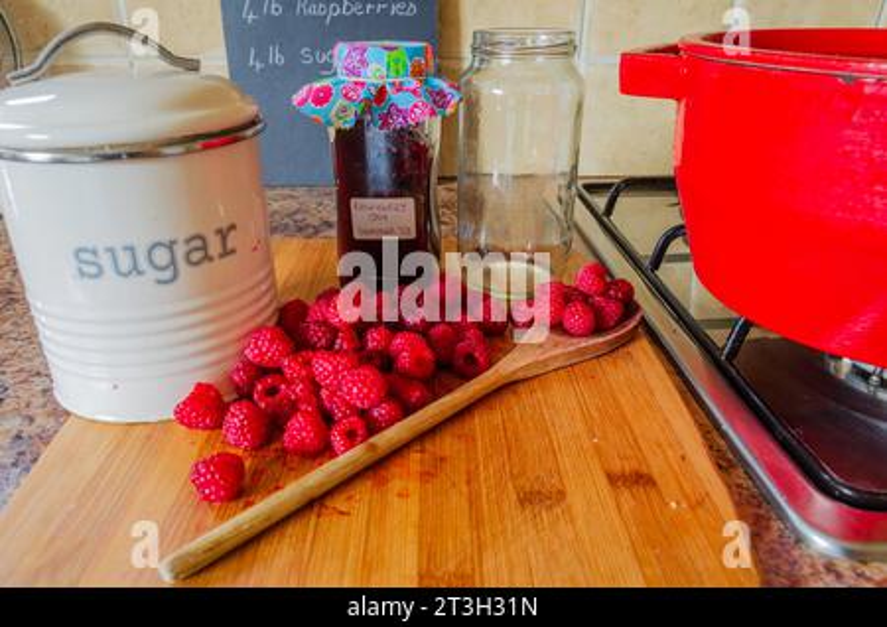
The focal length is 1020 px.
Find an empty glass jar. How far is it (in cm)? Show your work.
Location: (521, 152)
Edges: (515, 296), (525, 30)
Apparent size = √((525 - 515)² + (296 - 30)²) = 266 px
Real size ≈ 18.4 cm
Distance = focal length · real size / apparent size = 1020 · 18.4 / 266 = 70.6 cm
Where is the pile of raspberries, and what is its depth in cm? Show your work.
Location: (367, 367)
Edges: (186, 426), (623, 280)
Apparent size = √((623 - 186)² + (426 - 280)²) = 461 px
Real size ≈ 22.6 cm
Distance = focal length · real size / apparent size = 1020 · 22.6 / 461 = 50.0 cm
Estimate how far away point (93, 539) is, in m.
0.425
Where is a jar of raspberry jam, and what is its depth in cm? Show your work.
Location: (383, 148)
Edges: (377, 42), (393, 280)
Apparent size = √((393 - 377)² + (280 - 42)²) = 239 px
Real size ≈ 13.7 cm
Distance = focal length · real size / apparent size = 1020 · 13.7 / 239 = 58.5 cm
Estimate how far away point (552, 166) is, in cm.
74.1
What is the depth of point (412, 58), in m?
0.540
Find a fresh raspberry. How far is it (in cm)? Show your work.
Location: (217, 478)
Edges: (194, 486), (245, 470)
Apparent size = √((245 - 194)² + (486 - 470)²) = 53 px
Real size ≈ 2.3 cm
Distance = focal length · real size / apparent size = 1020 · 2.3 / 53 = 44.3 cm
